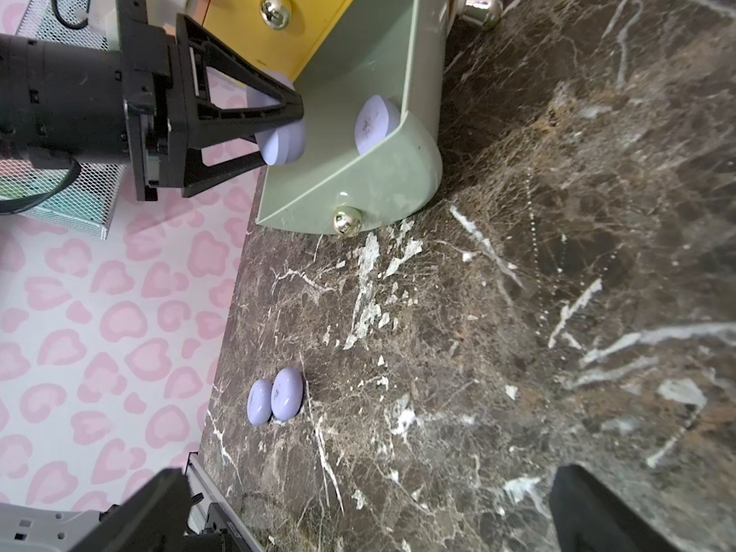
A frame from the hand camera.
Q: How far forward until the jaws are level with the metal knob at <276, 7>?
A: About 241 mm
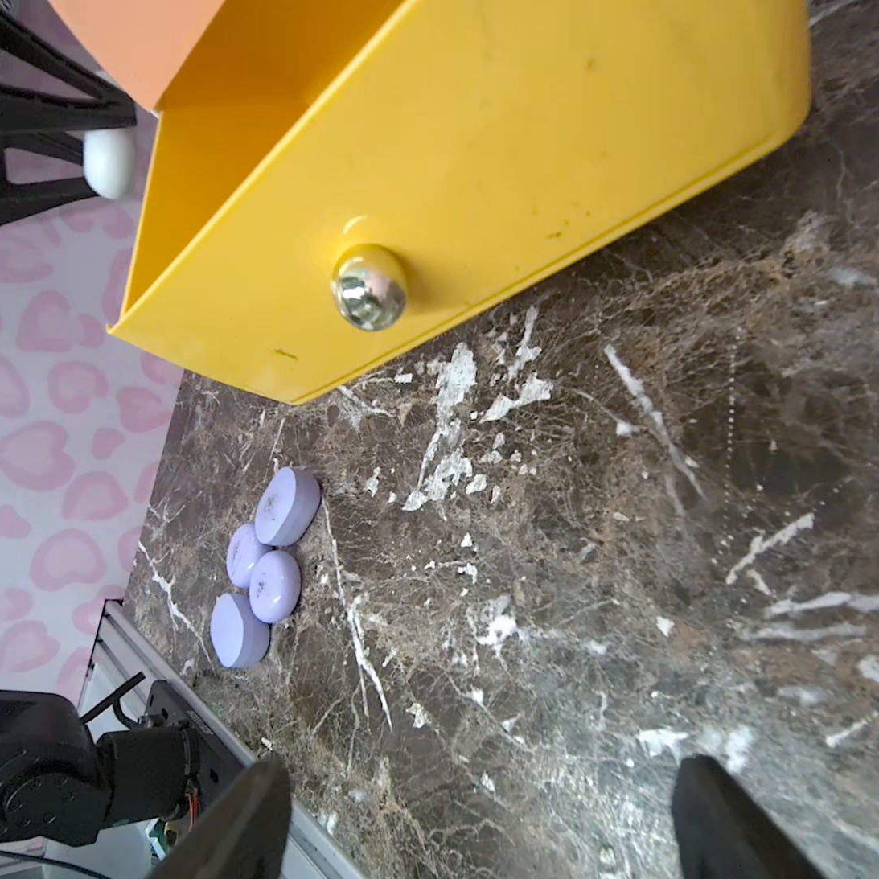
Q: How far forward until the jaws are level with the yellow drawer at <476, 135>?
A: About 84 mm
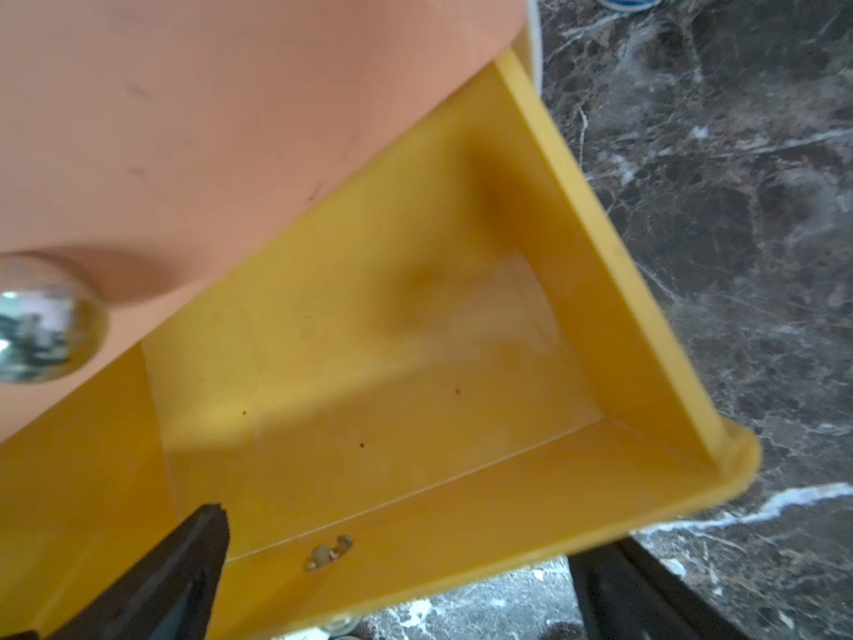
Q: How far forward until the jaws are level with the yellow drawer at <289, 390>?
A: About 80 mm
